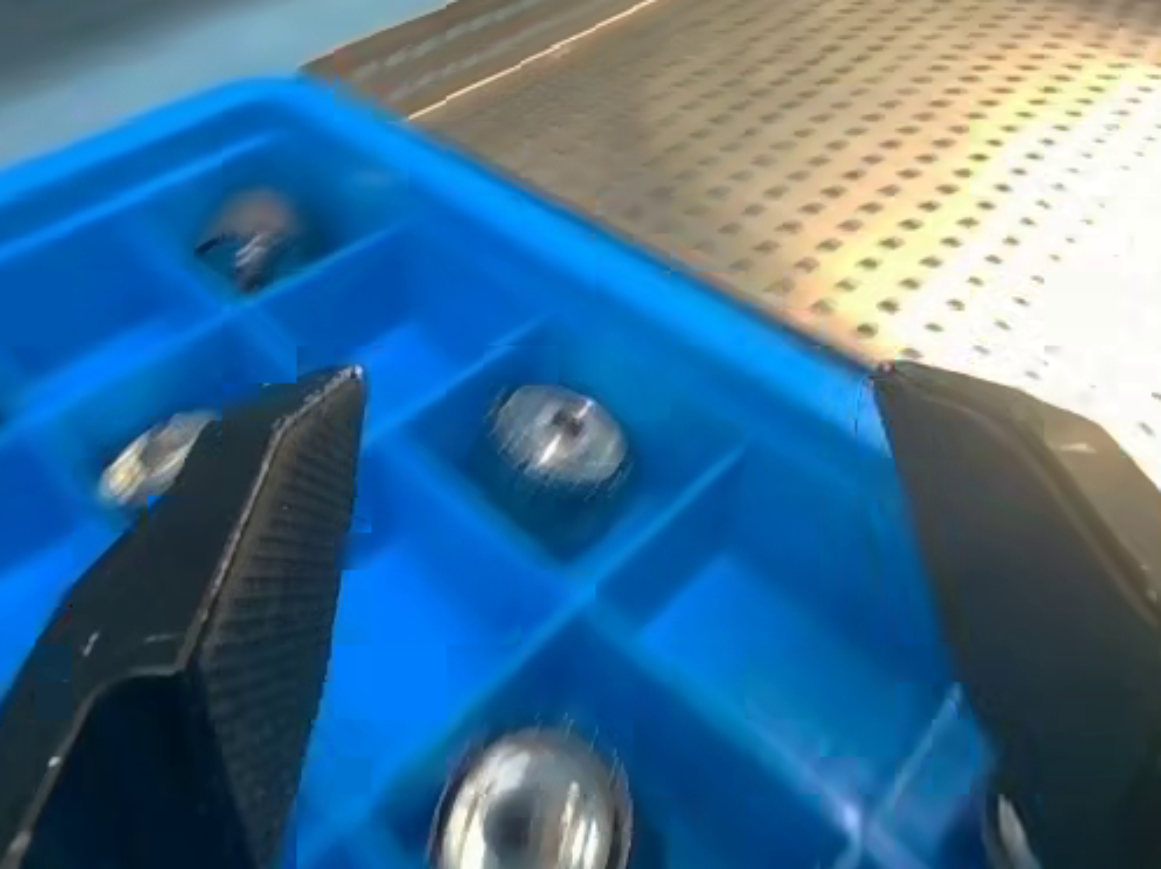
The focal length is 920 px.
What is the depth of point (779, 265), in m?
0.301
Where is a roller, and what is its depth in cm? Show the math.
Location: (559, 438)
Edge pixels: (491, 439), (627, 439)
Size in the image = 627 - 491 = 136 px
Real size: about 3.1 cm
Depth = focal length * real size / size in the image = 920 * 3.1 / 136 = 21.0 cm
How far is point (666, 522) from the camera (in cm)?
18.4
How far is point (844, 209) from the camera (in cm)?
32.6
